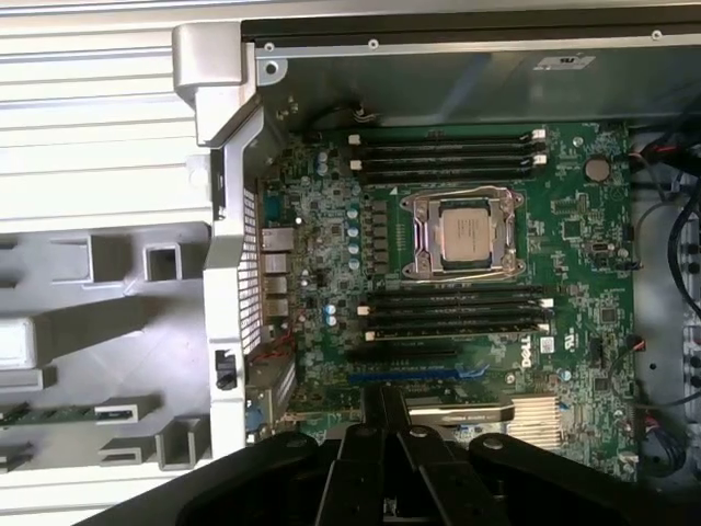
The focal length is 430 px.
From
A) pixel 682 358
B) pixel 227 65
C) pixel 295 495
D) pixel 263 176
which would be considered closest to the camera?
pixel 295 495

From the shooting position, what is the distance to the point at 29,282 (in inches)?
14.61

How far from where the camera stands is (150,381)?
374 millimetres

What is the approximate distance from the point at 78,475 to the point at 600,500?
442 millimetres

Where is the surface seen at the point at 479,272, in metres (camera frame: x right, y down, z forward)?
(0.106, 0.004, 0.354)

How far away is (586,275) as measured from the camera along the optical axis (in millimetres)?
355

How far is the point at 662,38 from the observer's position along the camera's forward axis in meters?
0.215

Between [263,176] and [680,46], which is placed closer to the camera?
[680,46]

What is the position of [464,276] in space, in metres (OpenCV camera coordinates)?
(0.095, 0.007, 0.354)

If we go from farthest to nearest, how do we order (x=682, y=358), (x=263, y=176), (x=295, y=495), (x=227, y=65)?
(x=682, y=358) → (x=263, y=176) → (x=227, y=65) → (x=295, y=495)

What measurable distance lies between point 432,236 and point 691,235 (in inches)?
8.28

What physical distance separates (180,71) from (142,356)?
25.7 centimetres

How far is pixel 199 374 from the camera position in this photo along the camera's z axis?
37.5cm

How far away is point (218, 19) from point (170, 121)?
0.098 m

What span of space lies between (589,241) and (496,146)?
0.362 ft

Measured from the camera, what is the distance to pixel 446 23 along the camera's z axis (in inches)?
8.16

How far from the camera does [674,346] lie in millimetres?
354

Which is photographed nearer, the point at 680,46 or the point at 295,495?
the point at 295,495

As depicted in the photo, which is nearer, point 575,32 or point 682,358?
point 575,32

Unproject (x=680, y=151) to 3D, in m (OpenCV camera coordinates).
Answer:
(0.267, -0.094, 0.344)

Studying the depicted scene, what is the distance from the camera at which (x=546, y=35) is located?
0.682 ft

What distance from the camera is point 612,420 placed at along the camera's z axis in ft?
1.172

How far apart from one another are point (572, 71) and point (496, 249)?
0.140 meters
